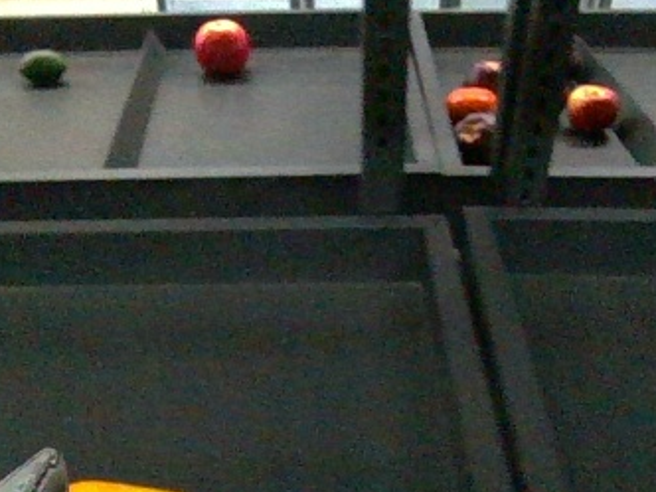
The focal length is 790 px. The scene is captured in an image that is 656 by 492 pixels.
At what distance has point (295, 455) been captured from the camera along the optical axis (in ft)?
2.127

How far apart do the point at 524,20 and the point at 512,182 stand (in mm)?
167

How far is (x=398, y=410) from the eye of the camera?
0.699 m

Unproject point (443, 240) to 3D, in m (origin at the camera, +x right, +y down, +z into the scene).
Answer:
(0.121, -0.005, 0.830)

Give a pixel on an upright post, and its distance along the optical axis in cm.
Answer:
(388,4), 75.8 cm

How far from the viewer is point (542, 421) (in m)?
0.580

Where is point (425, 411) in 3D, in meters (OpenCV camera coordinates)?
(0.088, 0.149, 0.697)

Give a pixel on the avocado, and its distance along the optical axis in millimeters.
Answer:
[40,70], 1427 millimeters

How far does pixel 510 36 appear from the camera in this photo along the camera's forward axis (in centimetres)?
79.3

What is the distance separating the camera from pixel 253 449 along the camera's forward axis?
0.653 meters

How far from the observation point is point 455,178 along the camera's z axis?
2.971 ft

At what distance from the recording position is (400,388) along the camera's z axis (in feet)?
2.375

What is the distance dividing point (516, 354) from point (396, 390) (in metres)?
0.126

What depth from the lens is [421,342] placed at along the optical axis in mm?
784
